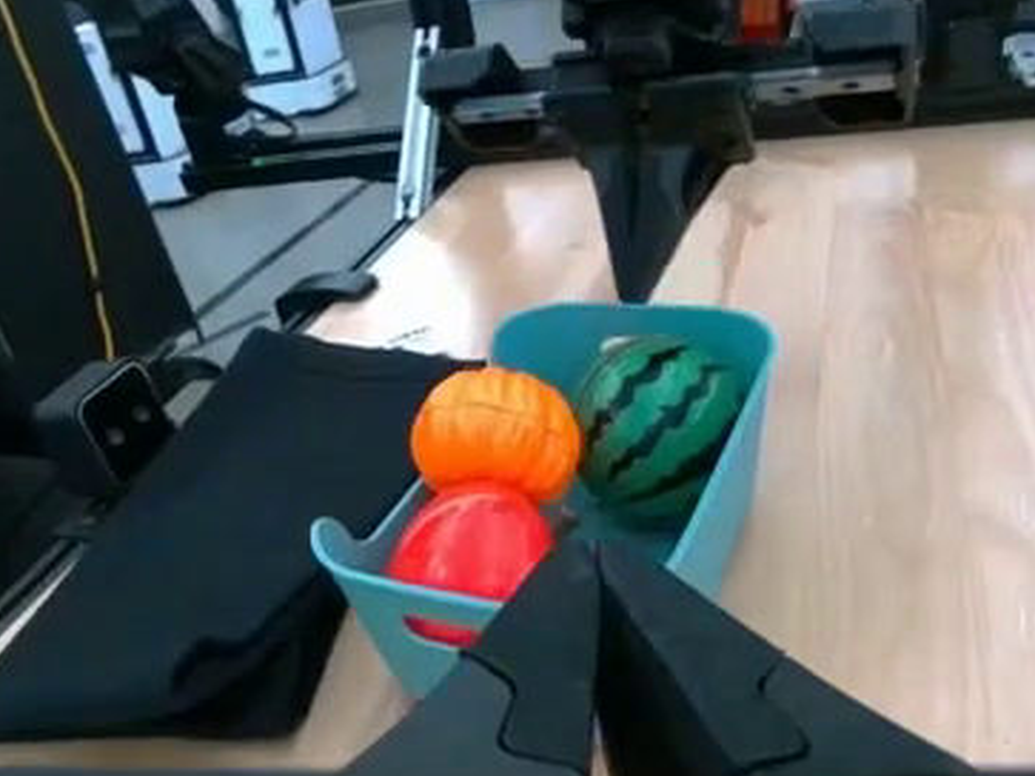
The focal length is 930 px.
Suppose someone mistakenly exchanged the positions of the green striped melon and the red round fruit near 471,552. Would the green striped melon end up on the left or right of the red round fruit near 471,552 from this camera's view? left
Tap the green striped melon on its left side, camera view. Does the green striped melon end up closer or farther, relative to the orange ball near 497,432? farther
